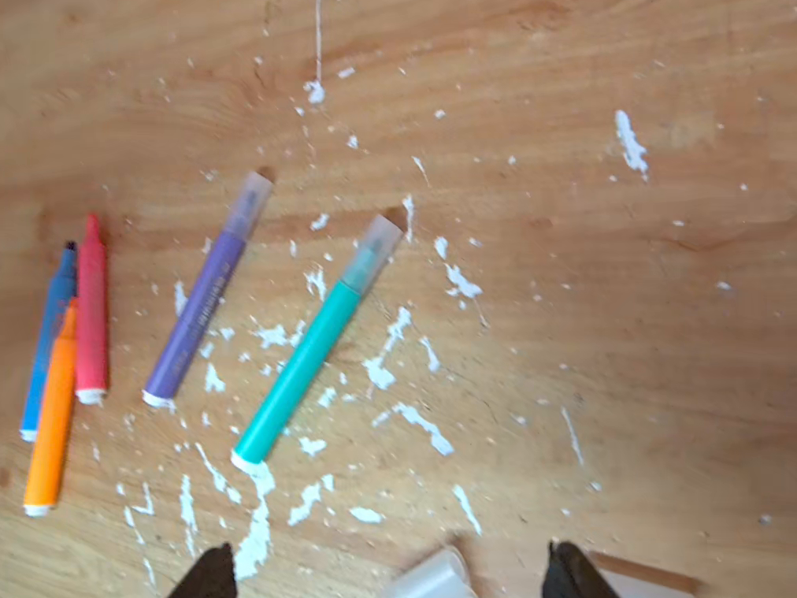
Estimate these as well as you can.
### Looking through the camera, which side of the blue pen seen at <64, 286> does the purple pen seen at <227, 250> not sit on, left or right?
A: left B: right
A

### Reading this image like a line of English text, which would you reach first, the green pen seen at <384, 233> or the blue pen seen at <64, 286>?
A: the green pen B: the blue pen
B

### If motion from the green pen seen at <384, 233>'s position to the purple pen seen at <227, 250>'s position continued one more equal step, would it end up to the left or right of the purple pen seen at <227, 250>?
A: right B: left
B

